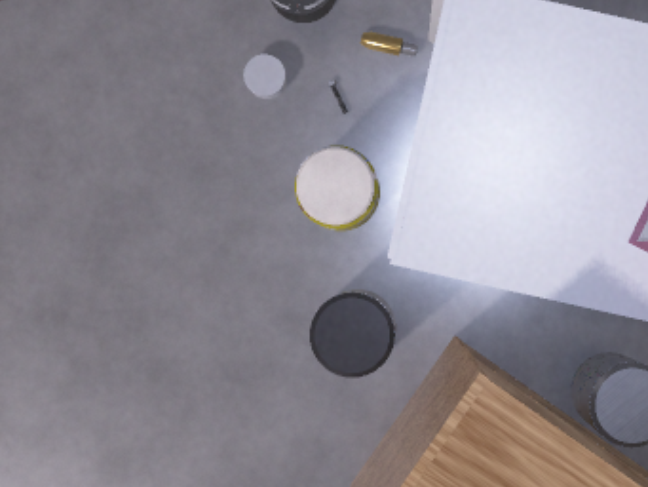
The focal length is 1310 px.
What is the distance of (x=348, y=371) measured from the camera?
1.008 m

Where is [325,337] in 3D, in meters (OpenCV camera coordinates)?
(0.002, 0.072, 1.009)

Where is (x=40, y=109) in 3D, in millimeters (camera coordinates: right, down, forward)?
(-243, -115, 1149)

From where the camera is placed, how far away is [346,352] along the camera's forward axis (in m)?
1.008

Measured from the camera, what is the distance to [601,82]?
83.1 cm

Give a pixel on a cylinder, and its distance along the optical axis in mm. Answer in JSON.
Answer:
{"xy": [265, 77], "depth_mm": 1115}

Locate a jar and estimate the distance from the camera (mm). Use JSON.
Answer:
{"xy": [337, 187], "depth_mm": 1024}

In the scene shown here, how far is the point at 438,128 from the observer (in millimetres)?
837

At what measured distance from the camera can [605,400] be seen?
995mm

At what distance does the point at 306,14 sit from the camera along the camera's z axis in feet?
3.601

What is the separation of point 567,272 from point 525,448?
0.137 metres

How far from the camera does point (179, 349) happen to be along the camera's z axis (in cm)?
113.9

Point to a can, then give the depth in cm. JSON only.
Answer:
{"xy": [622, 398], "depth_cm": 99.4}

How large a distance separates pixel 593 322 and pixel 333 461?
25.5 centimetres

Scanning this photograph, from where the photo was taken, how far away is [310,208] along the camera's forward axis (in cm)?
102.5
